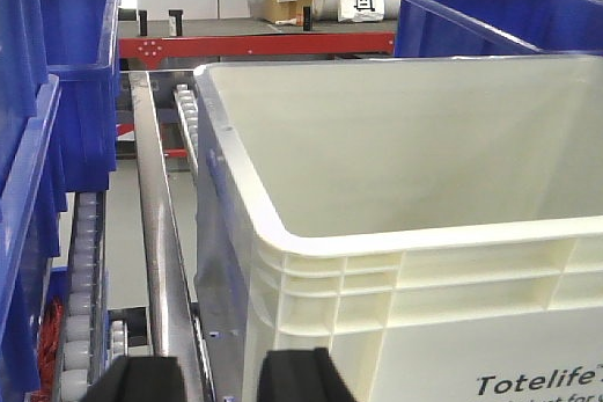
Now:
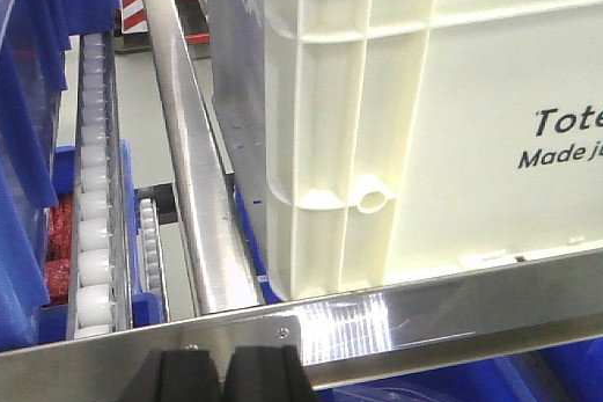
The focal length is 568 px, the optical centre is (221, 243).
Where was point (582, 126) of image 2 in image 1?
[517, 389]
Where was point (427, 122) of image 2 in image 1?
[384, 386]
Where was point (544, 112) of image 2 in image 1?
[484, 379]
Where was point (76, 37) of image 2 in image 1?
[72, 193]
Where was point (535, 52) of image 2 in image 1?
[474, 341]
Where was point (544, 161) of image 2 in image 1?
out of view
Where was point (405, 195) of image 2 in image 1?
out of view
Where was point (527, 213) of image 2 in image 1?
out of view
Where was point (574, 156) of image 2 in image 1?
out of view
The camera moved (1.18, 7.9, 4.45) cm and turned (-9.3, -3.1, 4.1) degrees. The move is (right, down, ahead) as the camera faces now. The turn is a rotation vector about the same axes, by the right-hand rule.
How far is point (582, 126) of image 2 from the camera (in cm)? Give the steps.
Match in image 1: (517, 389)
Lens distortion: small
Without the rotation = (517, 389) rotated by (9.3, 3.1, -4.1) degrees = (556, 274)
Parallax in y = 274 − 126 = 148 px
Pixels from centre = 274 − 243 = 31 px
Depth = (focal length × move down − pixels from centre × move ahead) / parallax = (568 × 7.9 − 31 × 4.45) / 148 = (4487.2 − 137.95) / 148 = 4349.25 / 148 = 29.4 cm
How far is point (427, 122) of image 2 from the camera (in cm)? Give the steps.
Match in image 1: (384, 386)
Lens distortion: small
Without the rotation = (384, 386) rotated by (9.3, 3.1, -4.1) degrees = (420, 280)
Parallax in y = 280 − 122 = 158 px
Pixels from centre = 280 − 243 = 37 px
Depth = (focal length × move down − pixels from centre × move ahead) / parallax = (568 × 7.9 − 37 × 4.45) / 158 = (4487.2 − 164.65) / 158 = 4322.55 / 158 = 27.4 cm
